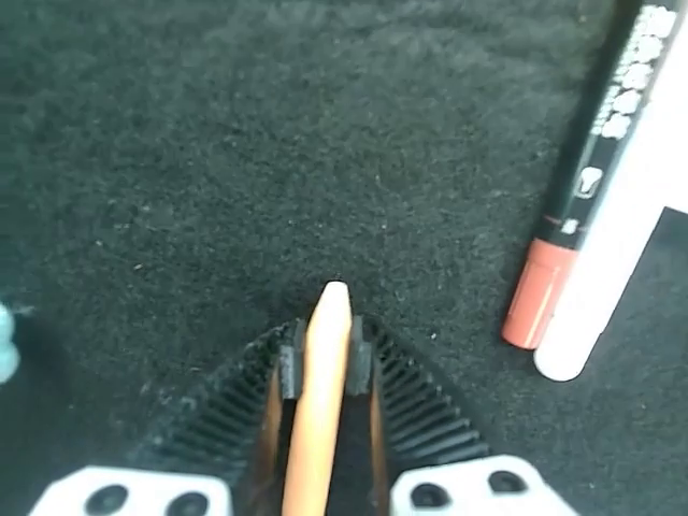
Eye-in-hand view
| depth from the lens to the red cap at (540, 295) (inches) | 5 |
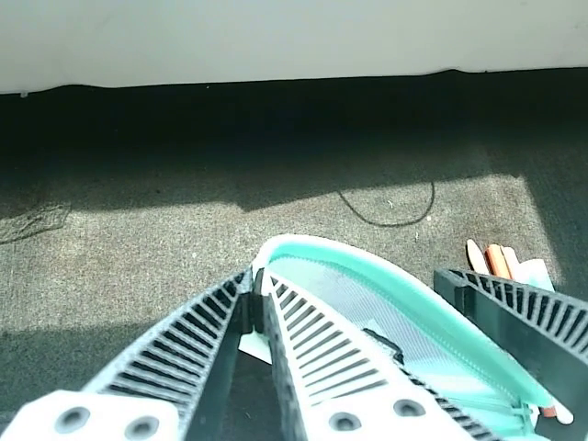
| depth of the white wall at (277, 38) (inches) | 13 |
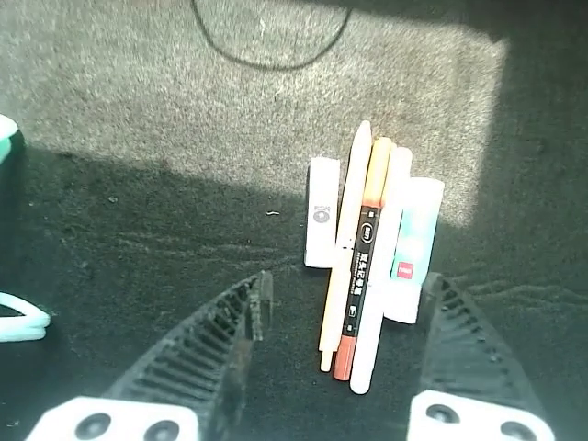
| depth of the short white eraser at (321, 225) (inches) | 9 |
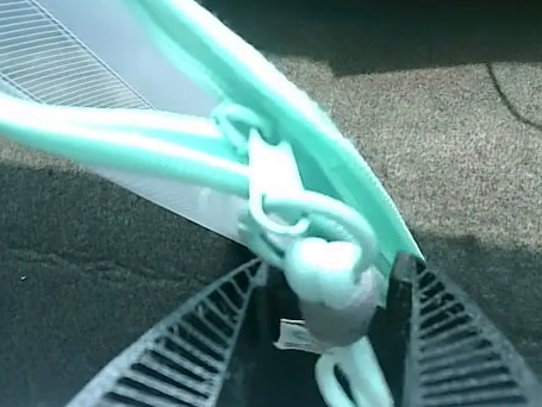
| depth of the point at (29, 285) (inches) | 13 |
